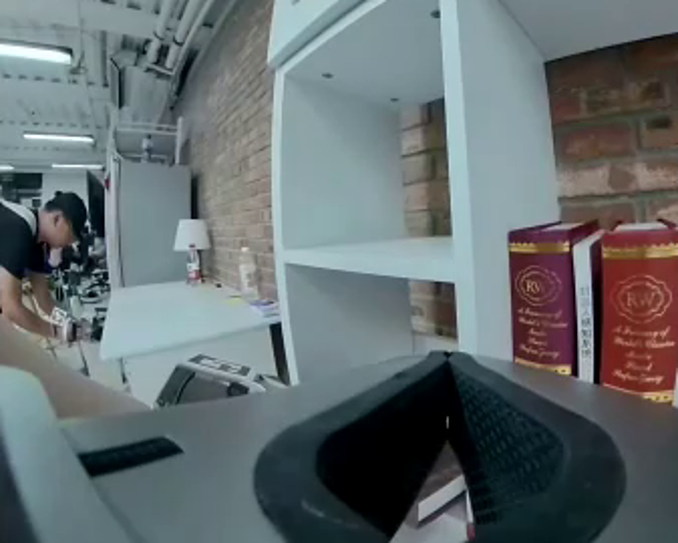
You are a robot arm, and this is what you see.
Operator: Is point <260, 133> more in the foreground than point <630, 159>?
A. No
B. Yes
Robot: A. No
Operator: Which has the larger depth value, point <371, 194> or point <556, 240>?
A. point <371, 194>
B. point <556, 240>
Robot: A. point <371, 194>
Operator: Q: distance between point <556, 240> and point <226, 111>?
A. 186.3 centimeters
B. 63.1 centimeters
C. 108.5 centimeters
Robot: A. 186.3 centimeters
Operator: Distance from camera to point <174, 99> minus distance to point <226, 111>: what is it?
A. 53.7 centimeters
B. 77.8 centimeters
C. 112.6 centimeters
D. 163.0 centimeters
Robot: D. 163.0 centimeters
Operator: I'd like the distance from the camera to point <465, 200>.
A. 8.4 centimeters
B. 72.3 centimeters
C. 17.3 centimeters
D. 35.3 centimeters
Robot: C. 17.3 centimeters
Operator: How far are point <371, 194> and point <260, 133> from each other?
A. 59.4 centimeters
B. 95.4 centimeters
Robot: B. 95.4 centimeters
